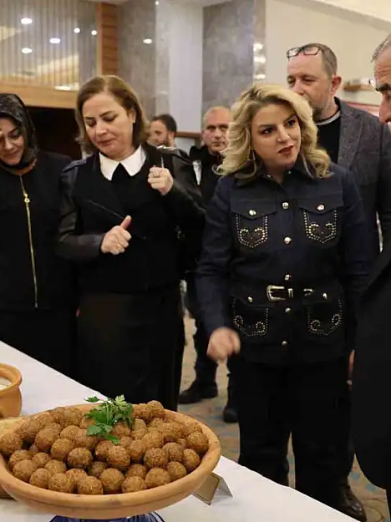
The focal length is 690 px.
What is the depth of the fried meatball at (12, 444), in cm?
86.9
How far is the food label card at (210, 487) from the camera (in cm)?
101.0
